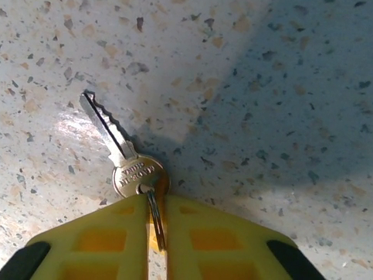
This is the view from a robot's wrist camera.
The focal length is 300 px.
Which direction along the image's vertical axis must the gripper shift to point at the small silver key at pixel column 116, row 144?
up
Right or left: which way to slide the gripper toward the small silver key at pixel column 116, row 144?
left
